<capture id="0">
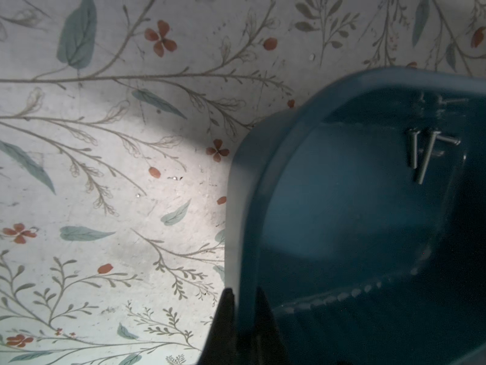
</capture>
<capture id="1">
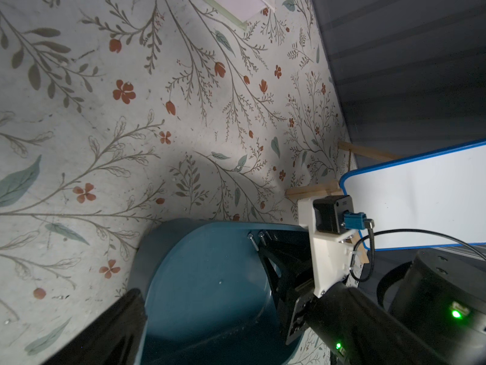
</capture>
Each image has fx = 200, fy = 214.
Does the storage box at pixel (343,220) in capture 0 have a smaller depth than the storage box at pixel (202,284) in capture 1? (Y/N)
Y
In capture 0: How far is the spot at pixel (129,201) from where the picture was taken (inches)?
5.3
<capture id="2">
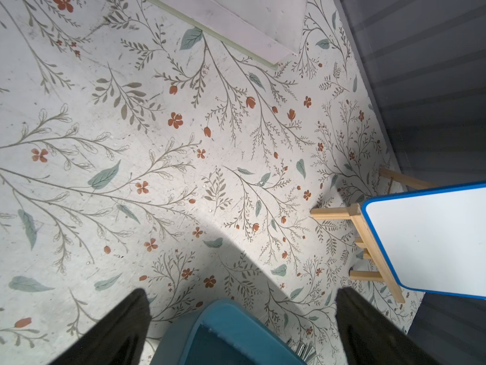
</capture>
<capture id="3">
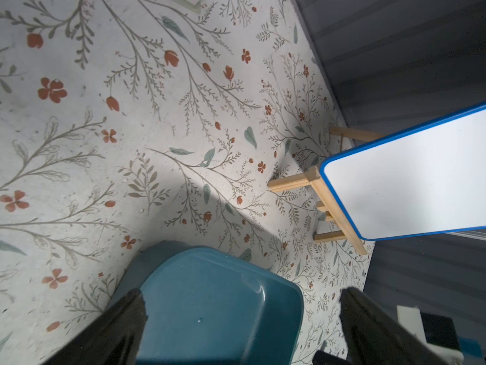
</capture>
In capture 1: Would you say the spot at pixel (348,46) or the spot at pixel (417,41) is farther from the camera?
spot at pixel (348,46)
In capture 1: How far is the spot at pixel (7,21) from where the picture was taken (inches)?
4.6
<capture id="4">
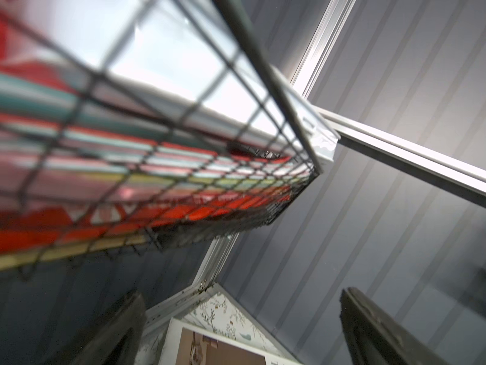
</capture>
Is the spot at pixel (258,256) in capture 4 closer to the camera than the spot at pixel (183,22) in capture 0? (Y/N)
N
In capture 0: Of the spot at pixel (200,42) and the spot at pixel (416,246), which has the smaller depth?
spot at pixel (200,42)
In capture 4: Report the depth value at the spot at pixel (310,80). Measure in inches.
18.6
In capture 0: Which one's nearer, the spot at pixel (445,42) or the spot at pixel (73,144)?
spot at pixel (73,144)
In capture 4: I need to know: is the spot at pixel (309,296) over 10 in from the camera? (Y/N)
Y
